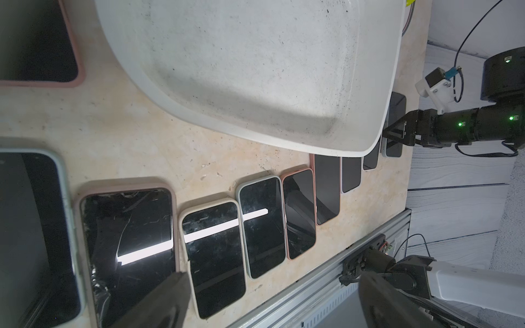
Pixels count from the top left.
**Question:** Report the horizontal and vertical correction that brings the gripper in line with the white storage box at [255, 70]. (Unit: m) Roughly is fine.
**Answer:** Left 0.02 m; up 0.09 m.

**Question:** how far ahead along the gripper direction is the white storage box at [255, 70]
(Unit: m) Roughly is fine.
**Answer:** 0.20 m.

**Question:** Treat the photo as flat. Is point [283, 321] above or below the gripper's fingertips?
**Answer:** Below.

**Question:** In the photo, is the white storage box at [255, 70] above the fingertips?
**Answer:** Yes.

